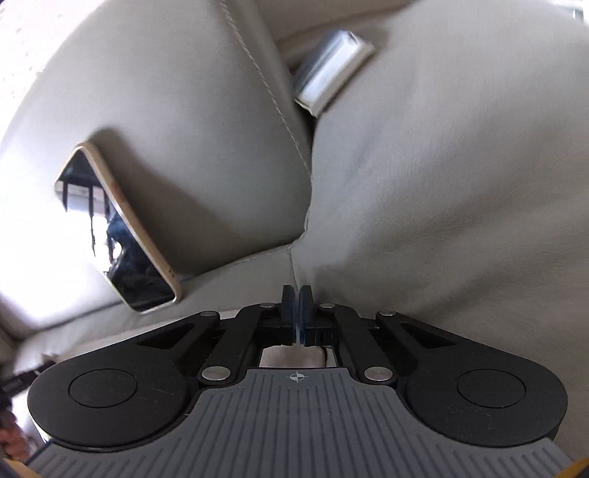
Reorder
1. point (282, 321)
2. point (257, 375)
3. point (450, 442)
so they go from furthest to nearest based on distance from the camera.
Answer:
point (282, 321) > point (257, 375) > point (450, 442)

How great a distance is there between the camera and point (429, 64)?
4.35 inches

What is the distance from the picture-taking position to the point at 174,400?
0.046 m

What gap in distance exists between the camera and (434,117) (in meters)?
0.107

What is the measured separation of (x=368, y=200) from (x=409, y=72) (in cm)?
7.5

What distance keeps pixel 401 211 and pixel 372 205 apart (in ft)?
0.057

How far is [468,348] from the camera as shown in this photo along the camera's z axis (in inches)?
2.43

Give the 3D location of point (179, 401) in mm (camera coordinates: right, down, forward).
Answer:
(-26, 35, 46)

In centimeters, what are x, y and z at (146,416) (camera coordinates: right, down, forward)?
(-3.1, 3.7, 4.0)

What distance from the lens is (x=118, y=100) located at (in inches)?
5.01

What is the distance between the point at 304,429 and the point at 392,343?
0.142 feet

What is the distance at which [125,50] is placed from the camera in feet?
0.346

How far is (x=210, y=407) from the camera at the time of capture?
4.6 cm

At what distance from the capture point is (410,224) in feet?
0.386

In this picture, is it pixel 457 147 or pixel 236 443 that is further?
pixel 457 147

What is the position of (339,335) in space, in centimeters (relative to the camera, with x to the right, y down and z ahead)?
(1.3, 3.2, 8.5)

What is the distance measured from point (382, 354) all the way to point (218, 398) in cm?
4.2

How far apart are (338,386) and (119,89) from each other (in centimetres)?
18.5

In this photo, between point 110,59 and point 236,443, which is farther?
point 110,59

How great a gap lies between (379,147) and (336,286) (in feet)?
0.259

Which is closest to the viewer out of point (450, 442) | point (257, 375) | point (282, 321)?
point (450, 442)

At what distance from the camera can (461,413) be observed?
41 mm

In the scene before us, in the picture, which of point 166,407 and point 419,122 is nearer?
point 166,407
